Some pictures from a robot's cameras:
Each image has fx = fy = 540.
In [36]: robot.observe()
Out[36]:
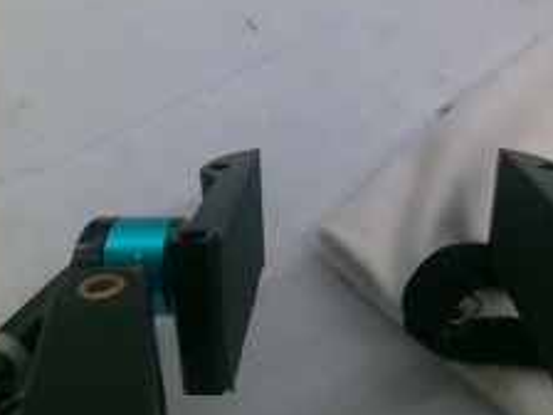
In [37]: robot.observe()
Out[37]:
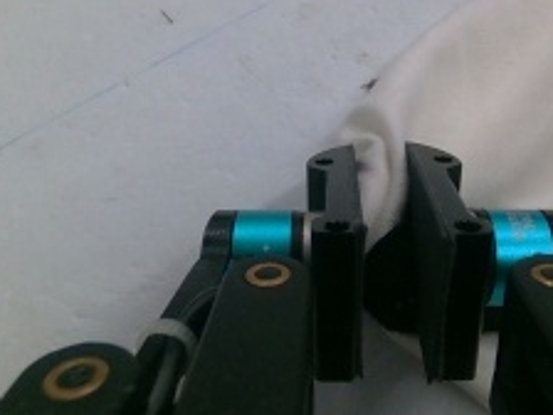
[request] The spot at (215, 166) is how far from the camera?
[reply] ~0.121m.
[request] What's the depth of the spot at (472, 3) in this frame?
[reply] ~0.124m.
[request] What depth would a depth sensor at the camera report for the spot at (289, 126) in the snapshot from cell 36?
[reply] ~0.130m.
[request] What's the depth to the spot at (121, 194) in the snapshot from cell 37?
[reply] ~0.118m.
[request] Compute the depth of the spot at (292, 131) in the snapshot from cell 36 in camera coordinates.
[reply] ~0.129m.
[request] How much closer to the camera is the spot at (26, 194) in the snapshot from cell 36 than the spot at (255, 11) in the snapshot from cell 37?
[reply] 0.023m.
